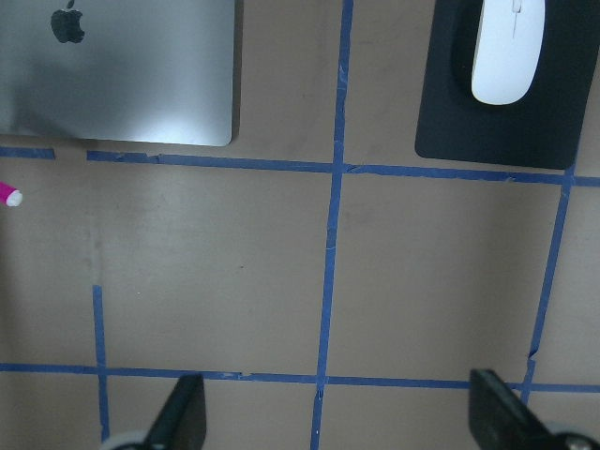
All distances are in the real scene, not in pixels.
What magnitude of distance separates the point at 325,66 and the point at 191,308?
286 mm

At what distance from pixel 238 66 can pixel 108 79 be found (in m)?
0.12

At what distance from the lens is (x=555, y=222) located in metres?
0.46

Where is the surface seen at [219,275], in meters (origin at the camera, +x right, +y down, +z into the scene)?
(-0.087, 0.053, 0.463)

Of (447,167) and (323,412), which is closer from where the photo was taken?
(447,167)

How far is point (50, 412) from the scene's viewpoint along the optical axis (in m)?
0.50

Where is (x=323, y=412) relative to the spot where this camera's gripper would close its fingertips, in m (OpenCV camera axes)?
(0.014, 0.160, 0.344)

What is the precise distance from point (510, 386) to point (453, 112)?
0.32m

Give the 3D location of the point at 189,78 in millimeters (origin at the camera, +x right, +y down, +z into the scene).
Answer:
(-106, -138, 411)

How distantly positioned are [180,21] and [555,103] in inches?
14.47

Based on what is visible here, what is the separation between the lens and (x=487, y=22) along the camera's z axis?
0.39 m

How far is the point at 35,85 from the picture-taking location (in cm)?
41.0

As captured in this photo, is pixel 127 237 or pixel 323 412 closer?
pixel 127 237

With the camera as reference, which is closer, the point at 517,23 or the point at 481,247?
the point at 517,23

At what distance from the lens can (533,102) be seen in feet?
1.40

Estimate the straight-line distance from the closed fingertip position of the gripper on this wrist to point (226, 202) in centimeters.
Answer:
30.9

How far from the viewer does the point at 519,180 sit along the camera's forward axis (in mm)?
444

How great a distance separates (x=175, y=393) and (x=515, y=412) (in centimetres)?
9.6

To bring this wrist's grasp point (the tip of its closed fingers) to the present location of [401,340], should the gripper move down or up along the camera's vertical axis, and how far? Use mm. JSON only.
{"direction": "down", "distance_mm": 71}

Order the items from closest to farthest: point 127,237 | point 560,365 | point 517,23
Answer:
1. point 517,23
2. point 127,237
3. point 560,365

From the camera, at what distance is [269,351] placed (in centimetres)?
48.5

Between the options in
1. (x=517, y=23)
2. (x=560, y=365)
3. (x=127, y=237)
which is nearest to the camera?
(x=517, y=23)

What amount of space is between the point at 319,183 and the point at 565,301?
302 mm

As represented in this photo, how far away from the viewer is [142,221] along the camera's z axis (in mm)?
448

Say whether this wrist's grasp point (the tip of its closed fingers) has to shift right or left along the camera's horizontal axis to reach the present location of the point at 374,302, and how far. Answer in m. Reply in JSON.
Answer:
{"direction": "right", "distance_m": 0.067}

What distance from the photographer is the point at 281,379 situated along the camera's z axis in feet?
1.62

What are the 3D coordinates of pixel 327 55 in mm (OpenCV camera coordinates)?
(24, -160, 413)
